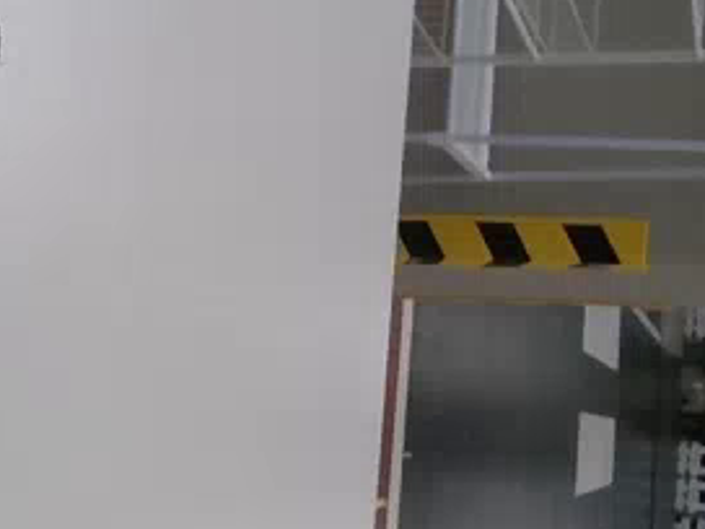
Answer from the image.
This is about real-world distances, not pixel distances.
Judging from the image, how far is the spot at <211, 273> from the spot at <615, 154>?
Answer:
Around 70.8 in
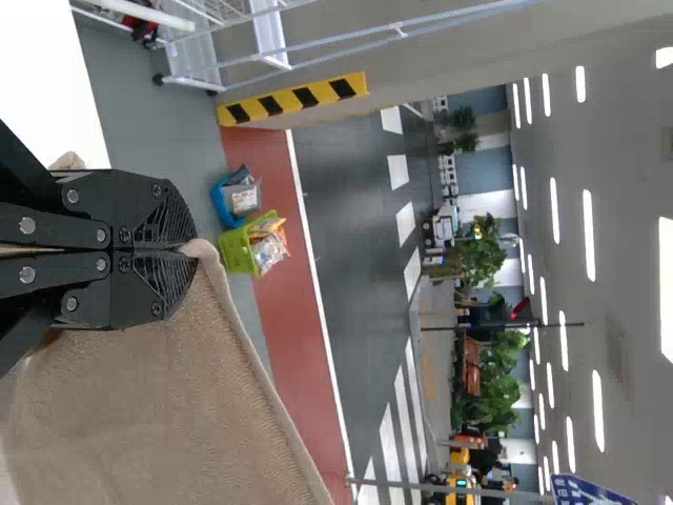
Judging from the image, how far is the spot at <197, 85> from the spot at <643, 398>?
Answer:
Around 203.7 in
